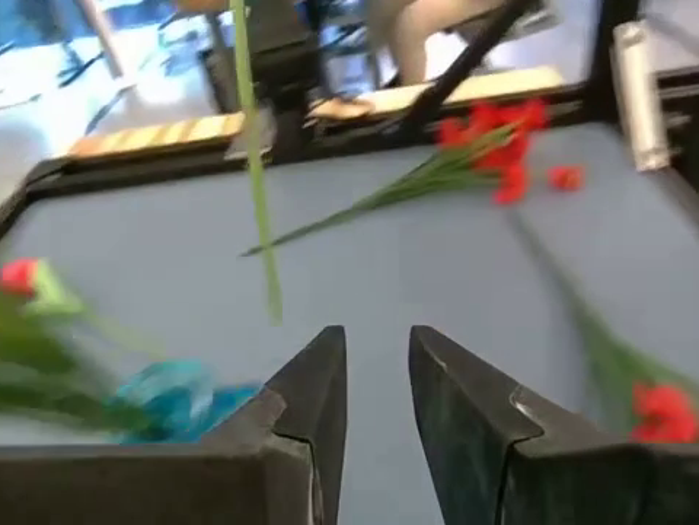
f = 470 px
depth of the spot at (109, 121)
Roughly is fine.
10 feet
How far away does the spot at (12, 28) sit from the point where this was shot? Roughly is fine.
12 feet
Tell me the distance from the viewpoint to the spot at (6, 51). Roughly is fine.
12 feet
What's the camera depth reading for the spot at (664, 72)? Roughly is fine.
2 feet
